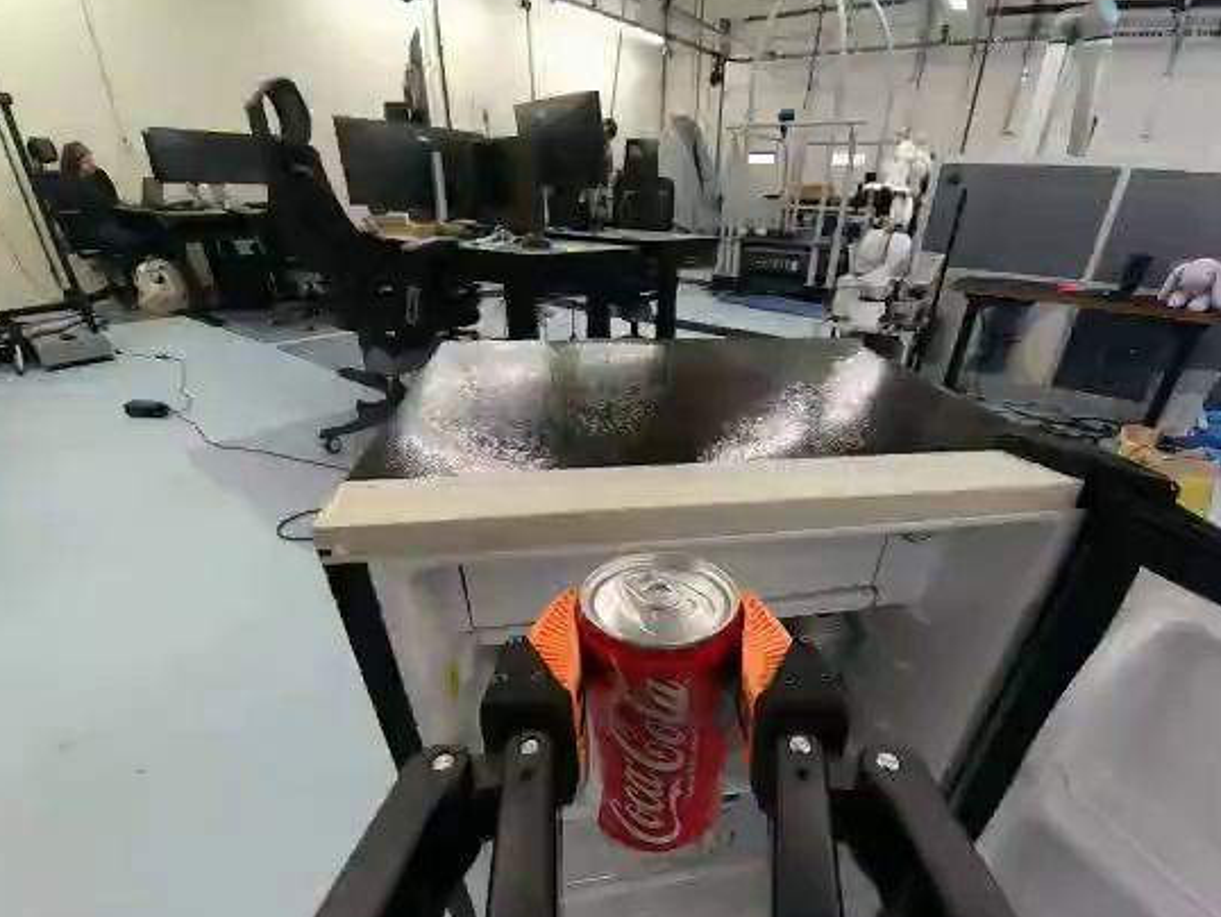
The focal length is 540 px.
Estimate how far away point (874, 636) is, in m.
0.562
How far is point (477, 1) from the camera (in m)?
5.160
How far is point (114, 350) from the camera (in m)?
3.287
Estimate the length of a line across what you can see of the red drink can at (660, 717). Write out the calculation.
True size ≈ 11.3 cm
Edges: (660, 554), (660, 850)
Size in the image = 850 - 554 = 296 px
